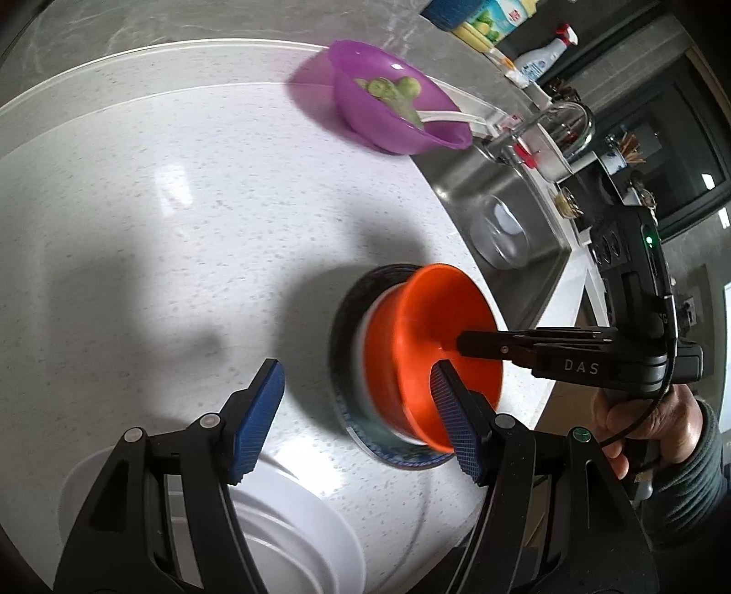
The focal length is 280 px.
[request] Estimate how far from the lens the point at <400, 163> is.
1: 11.4 in
2: 18.6 in
3: 49.5 in
4: 30.3 in
[reply] 1: 11.4 in
[request] how far away is the point at <155, 380> from the camera in this shot
1: 8.9 in
2: 4.6 in
[reply] 2: 4.6 in
[request] Given the point at <164, 382> and the point at <369, 69>, return the one farther from the camera.
1: the point at <369, 69>
2: the point at <164, 382>
[reply] 1: the point at <369, 69>
[request] Am I right that the point at <432, 123> is closer to the camera than the point at <343, 113>, or not?
1: No
2: Yes
[reply] 1: No
[request] How much distance lies between the point at <400, 163> and the point at <155, 380>, point to point?
1: 4.5 in
2: 7.4 in
3: 12.0 in
4: 19.5 in
[reply] 3: 12.0 in
[request] Tell me how far into the scene the point at <362, 228> sits, measured from the camera.
1: 8.9 in
2: 21.4 in
3: 33.3 in
4: 13.8 in
[reply] 1: 8.9 in
